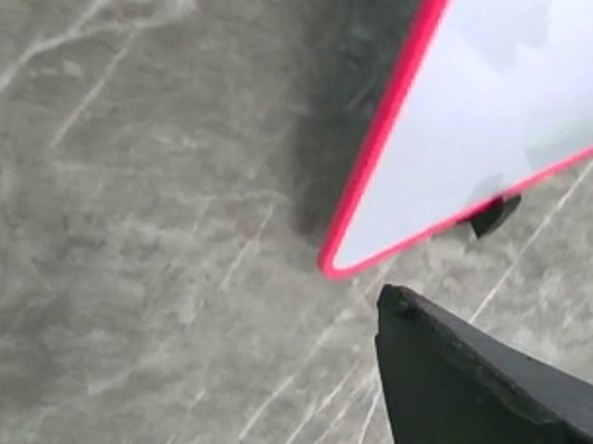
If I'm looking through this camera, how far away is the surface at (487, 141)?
Roughly 32.7cm.
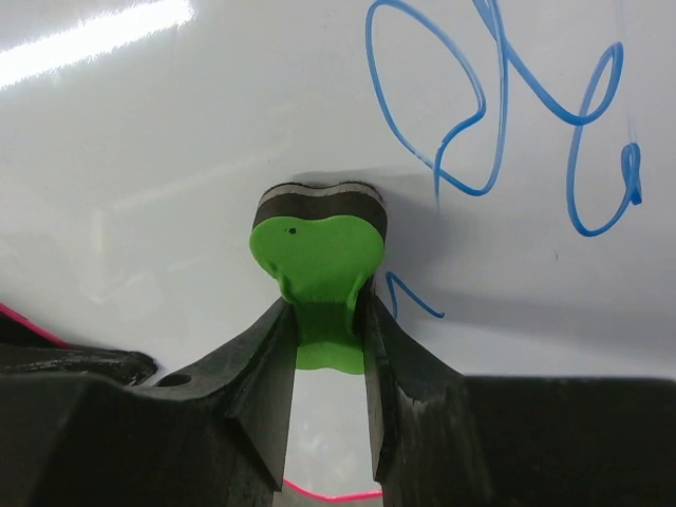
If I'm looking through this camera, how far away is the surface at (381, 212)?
Roughly 12.6cm.
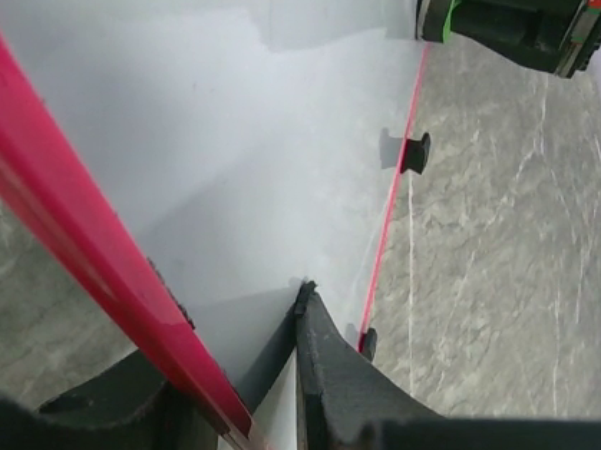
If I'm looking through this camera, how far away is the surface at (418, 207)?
Roughly 42.4cm.
